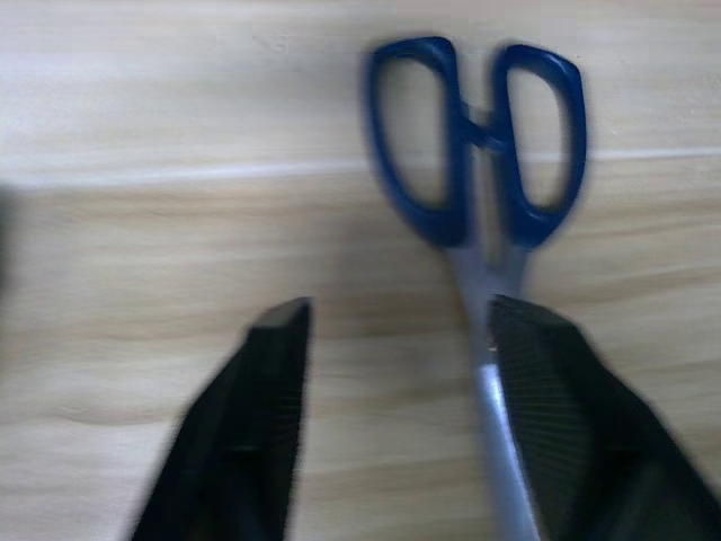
the spot at pixel (x=186, y=138) compared to the spot at pixel (x=531, y=353), nearer: The spot at pixel (x=531, y=353).
range to the spot at pixel (x=127, y=175): 147 mm.
the spot at pixel (x=35, y=182)–the spot at pixel (x=127, y=175) distance: 28 mm.
the spot at pixel (x=161, y=143) depth value: 151 mm.
depth reading for the spot at pixel (x=35, y=182): 142 mm.
depth reading for the spot at pixel (x=98, y=428): 131 mm.
